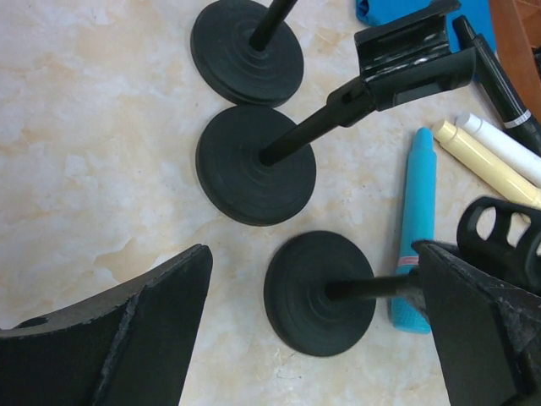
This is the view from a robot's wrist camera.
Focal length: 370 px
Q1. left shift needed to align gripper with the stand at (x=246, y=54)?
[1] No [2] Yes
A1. [2]

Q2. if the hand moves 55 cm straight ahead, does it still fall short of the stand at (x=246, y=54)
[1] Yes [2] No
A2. [2]

